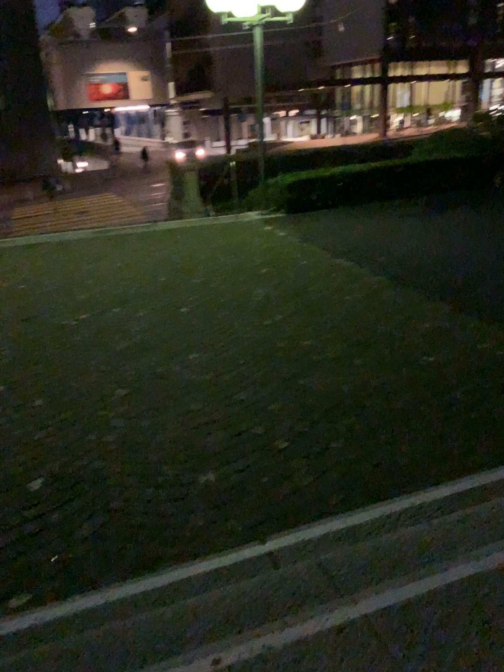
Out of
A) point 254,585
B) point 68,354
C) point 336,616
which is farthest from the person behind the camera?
point 68,354

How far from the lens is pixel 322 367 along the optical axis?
4.11 meters

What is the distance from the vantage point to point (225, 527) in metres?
2.54

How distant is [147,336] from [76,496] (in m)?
2.25

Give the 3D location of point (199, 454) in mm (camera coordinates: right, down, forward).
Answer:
(-289, 706, 3148)

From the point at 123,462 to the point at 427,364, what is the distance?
7.36 feet

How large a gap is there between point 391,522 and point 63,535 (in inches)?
57.7

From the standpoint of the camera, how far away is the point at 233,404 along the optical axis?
3.68 metres

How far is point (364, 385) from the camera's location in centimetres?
379

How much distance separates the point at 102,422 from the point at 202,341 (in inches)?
56.2

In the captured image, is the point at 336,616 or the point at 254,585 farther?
the point at 254,585

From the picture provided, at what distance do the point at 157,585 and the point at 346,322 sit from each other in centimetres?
338

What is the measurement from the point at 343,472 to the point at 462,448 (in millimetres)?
672

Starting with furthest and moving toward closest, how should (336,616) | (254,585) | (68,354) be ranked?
1. (68,354)
2. (254,585)
3. (336,616)

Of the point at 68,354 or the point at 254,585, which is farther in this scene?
the point at 68,354

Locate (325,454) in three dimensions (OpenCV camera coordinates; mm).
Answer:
(410, 689, 3074)

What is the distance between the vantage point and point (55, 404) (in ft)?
12.4

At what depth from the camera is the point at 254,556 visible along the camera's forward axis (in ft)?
7.22

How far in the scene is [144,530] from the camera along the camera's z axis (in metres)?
2.56

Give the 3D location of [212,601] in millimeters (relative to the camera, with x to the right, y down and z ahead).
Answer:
(-125, 891, 1831)

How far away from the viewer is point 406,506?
2.29 m

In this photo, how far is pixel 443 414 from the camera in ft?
11.0
